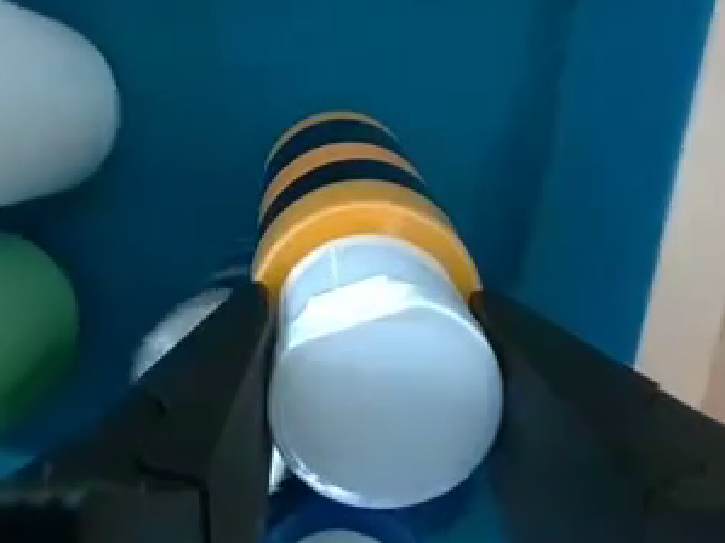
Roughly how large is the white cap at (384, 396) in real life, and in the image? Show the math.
Physical size ≈ 3.2 cm
Endpoints: (369, 507), (407, 243)
Apparent size = √((407 − 369)² + (507 − 243)²) = 267 px
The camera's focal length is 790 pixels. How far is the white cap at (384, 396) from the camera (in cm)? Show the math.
Distance = focal length × physical size / apparent size = 790 × 3.2 / 267 = 9.5 cm
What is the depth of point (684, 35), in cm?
15.2
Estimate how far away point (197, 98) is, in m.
0.22
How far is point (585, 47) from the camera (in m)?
0.21
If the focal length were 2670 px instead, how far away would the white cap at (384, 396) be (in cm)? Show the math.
Distance = focal length × physical size / apparent size = 2670 × 3.2 / 267 = 32.0 cm
